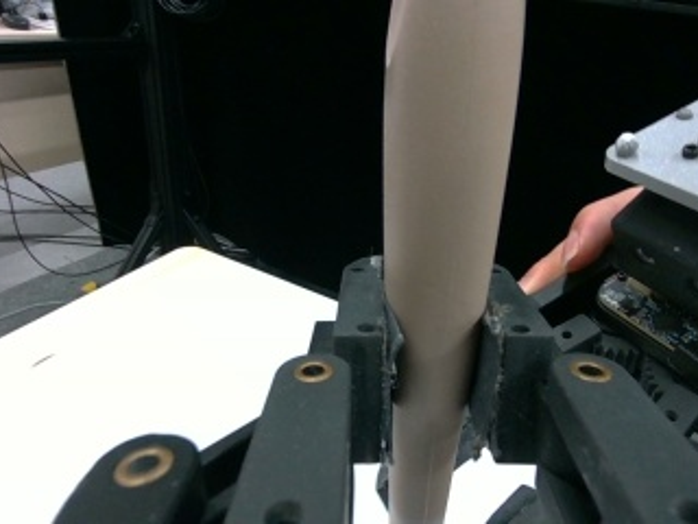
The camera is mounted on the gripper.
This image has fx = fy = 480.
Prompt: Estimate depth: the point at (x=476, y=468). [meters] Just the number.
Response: 0.382

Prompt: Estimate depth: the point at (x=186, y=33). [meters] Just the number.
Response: 1.302

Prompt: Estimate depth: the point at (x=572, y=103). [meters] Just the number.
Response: 0.900

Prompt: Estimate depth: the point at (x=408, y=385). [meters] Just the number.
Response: 0.093

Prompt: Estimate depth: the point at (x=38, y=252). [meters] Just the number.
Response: 1.796

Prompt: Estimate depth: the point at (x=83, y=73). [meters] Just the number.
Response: 1.266

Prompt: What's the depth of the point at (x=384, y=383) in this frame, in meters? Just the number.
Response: 0.082

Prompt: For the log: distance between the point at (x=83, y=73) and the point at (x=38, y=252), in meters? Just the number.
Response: 0.826

